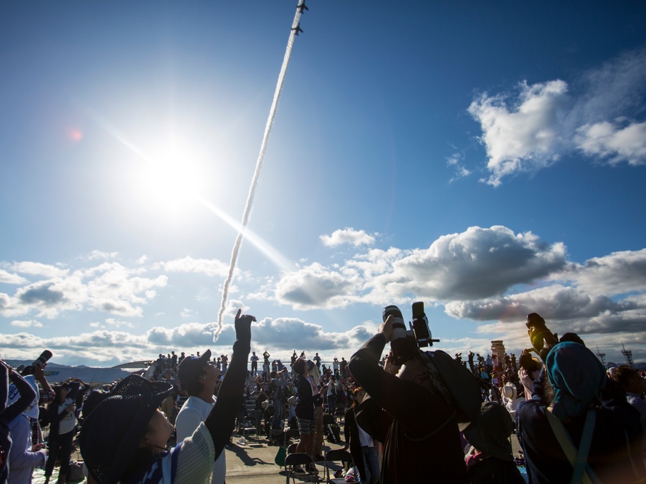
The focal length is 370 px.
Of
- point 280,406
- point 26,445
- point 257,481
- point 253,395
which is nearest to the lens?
point 26,445

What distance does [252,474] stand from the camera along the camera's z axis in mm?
9374

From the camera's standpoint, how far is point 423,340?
2898mm

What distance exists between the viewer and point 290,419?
16051 millimetres

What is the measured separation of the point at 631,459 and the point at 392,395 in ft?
5.50

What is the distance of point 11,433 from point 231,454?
8.79m

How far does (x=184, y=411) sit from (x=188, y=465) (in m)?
2.37

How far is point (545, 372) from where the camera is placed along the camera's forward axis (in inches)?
120

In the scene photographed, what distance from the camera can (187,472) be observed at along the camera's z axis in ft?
5.72

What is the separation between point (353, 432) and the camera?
5296 mm

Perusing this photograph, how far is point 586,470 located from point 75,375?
4011cm

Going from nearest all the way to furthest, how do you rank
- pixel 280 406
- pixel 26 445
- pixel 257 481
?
pixel 26 445
pixel 257 481
pixel 280 406

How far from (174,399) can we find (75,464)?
5.25 metres

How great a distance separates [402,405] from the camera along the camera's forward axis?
2.42 m

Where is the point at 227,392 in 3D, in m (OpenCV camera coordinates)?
(-0.55, 0.87, 2.12)

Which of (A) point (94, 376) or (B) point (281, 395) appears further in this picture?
(A) point (94, 376)

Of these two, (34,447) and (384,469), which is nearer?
(384,469)

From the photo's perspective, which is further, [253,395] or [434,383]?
[253,395]

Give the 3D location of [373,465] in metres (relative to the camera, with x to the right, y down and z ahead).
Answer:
(0.76, 3.45, 5.72)

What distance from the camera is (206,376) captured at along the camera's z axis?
4038 millimetres

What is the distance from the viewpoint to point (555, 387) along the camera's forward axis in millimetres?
2667

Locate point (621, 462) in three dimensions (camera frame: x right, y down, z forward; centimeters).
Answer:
(199, 148, 253)

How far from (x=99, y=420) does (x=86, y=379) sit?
38.7 meters
